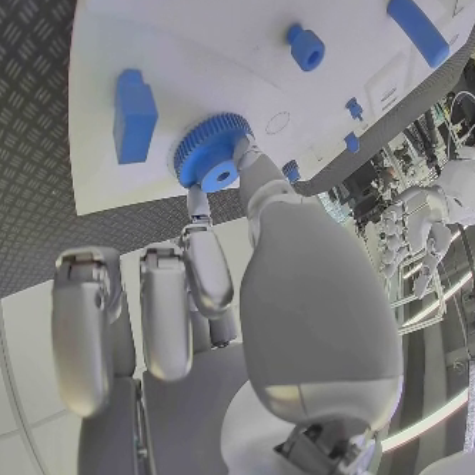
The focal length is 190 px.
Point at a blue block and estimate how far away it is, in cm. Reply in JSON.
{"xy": [134, 104], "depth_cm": 5.4}
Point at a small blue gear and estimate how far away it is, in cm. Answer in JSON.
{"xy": [204, 157], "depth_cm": 11.9}
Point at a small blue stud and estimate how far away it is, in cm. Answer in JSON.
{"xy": [305, 47], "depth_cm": 6.2}
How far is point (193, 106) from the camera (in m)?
0.094
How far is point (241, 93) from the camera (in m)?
0.103
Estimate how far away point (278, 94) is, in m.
0.120
